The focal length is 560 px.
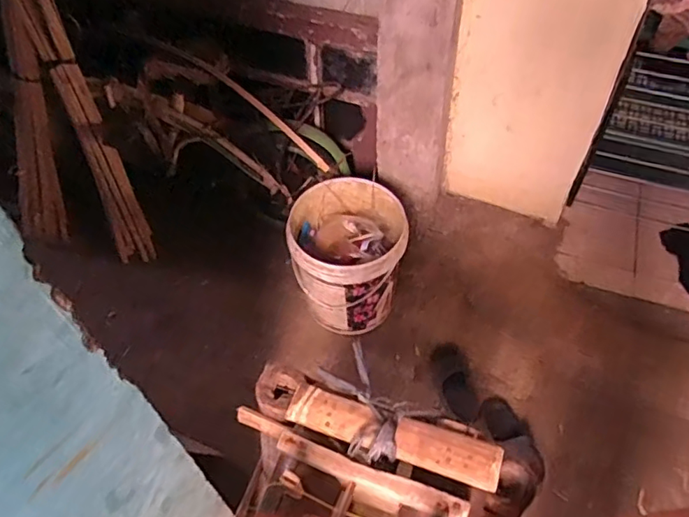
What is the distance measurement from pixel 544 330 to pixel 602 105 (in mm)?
651

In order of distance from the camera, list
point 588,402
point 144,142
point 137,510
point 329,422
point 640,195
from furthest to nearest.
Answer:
1. point 640,195
2. point 144,142
3. point 588,402
4. point 137,510
5. point 329,422

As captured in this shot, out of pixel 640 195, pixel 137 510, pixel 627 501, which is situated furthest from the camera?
pixel 640 195

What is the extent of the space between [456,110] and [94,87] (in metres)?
1.032

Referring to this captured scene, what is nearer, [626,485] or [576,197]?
[626,485]

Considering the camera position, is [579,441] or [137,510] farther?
[579,441]

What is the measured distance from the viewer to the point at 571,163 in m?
1.665

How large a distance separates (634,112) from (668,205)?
367mm

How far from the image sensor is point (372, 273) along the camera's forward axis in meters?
1.395

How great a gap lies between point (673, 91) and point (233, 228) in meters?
1.392

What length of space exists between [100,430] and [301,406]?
243 mm

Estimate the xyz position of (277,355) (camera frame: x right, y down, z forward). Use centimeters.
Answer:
(-20.9, 30.2, 174.5)

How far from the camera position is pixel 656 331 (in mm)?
1645

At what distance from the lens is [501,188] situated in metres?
1.793

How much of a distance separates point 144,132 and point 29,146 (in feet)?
1.300

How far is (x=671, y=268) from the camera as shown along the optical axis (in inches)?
69.20

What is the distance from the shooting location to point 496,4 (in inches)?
53.45

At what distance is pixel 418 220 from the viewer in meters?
1.814

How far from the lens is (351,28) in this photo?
1417 mm

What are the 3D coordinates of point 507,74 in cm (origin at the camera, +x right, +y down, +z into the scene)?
(44.1, -49.8, 150.9)

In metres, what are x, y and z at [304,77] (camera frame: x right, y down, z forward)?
(-0.115, -0.517, 1.601)

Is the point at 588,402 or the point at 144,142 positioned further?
the point at 144,142

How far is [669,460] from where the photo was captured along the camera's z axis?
1409mm
